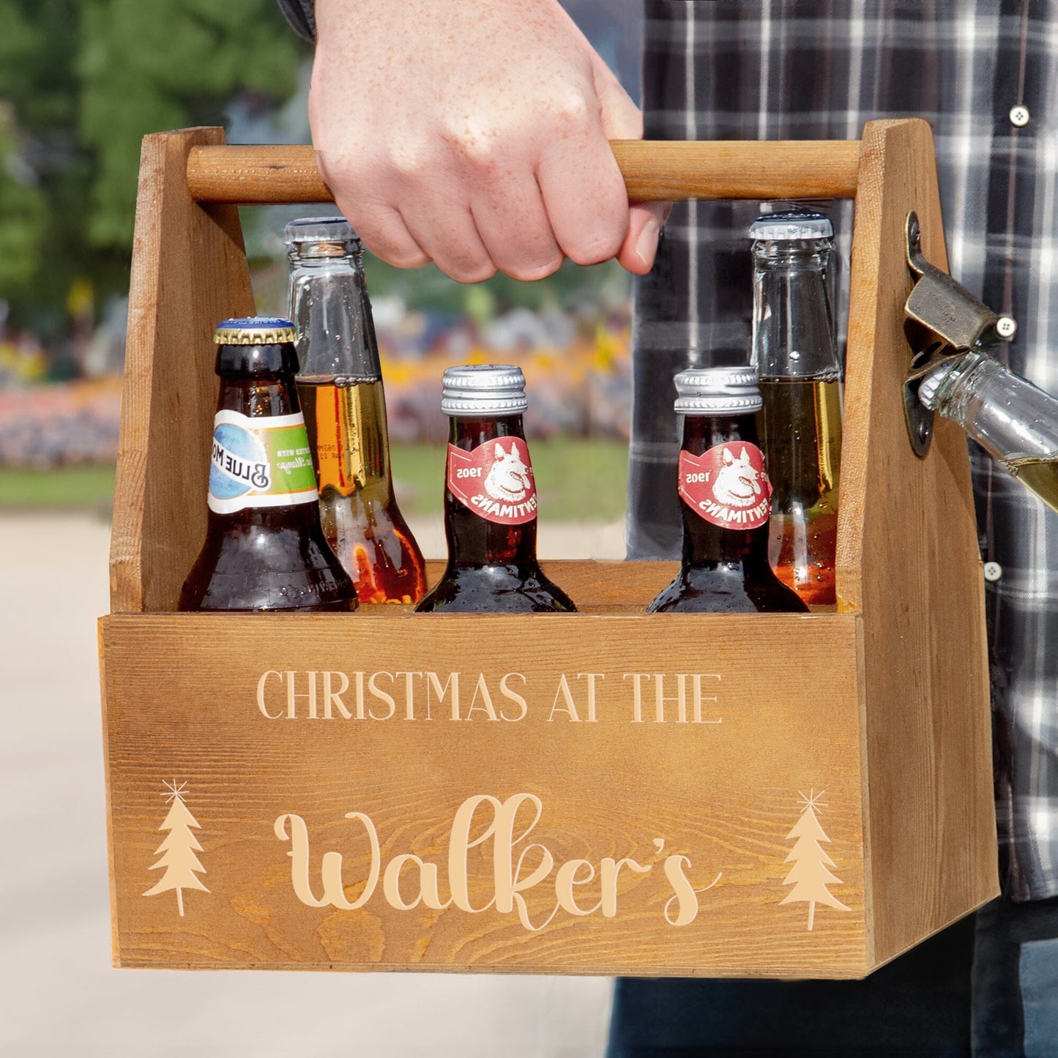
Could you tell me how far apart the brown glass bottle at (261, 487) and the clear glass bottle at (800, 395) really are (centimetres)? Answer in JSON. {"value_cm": 19}
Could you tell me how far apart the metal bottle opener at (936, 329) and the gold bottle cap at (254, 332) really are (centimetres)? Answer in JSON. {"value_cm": 22}
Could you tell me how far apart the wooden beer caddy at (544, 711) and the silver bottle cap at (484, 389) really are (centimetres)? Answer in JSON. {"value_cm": 11}
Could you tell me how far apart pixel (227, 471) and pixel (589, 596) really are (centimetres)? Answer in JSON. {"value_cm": 17}
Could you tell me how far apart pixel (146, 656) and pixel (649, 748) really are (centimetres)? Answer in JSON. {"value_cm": 16}
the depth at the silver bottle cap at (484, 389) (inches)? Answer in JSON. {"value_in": 29}
